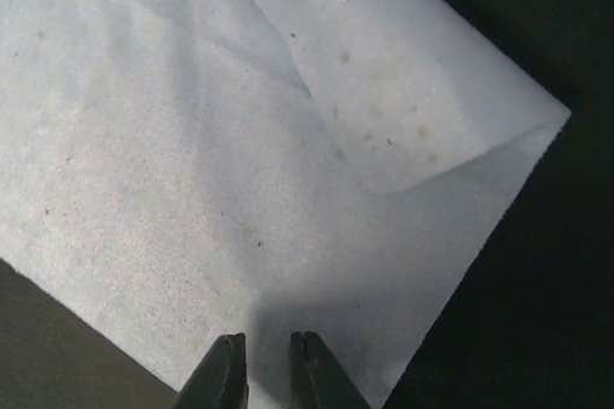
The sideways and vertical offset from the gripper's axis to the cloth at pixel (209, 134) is 0.5 in to the left and 1.5 in up.
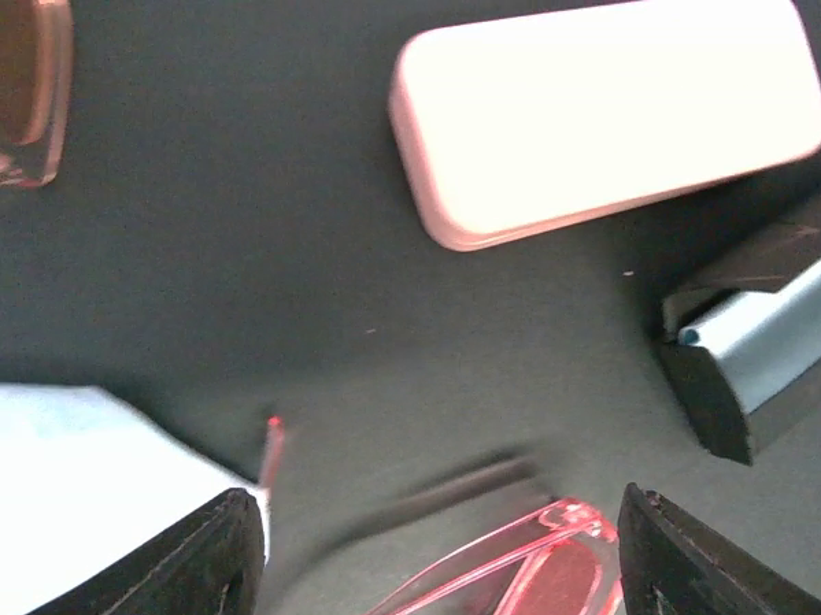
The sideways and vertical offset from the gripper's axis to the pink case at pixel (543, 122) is 1.2 in to the right and 2.3 in up.
